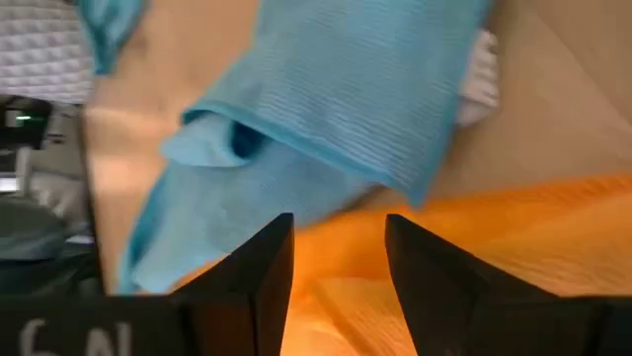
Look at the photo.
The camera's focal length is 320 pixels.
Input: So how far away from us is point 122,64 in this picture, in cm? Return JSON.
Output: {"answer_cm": 36.4}
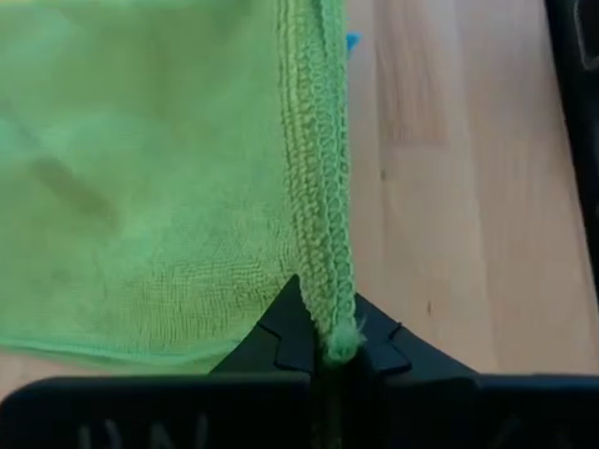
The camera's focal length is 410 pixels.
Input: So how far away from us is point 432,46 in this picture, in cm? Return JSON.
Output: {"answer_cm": 23.2}
